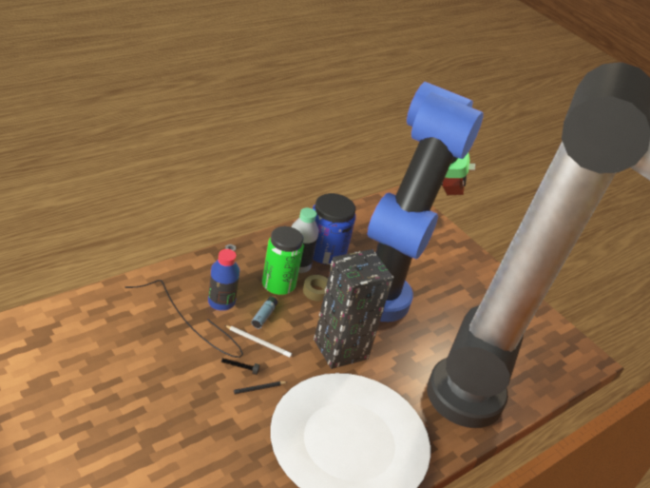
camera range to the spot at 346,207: 1.52 metres
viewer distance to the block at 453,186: 1.68 metres
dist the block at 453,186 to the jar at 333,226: 0.33 metres
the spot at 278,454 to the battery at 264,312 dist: 0.30 metres
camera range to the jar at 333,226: 1.50 metres
